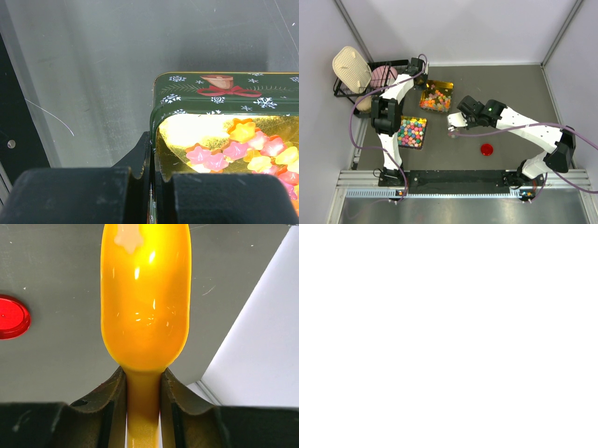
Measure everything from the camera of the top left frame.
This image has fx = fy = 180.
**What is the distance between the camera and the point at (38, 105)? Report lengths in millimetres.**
218 millimetres

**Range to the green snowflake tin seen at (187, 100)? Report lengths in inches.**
3.9 inches

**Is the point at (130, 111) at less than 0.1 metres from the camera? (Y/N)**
N

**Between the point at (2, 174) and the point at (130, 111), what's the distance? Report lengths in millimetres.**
136 millimetres

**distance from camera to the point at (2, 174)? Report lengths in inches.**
6.3 inches

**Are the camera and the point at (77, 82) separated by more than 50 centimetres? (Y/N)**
N

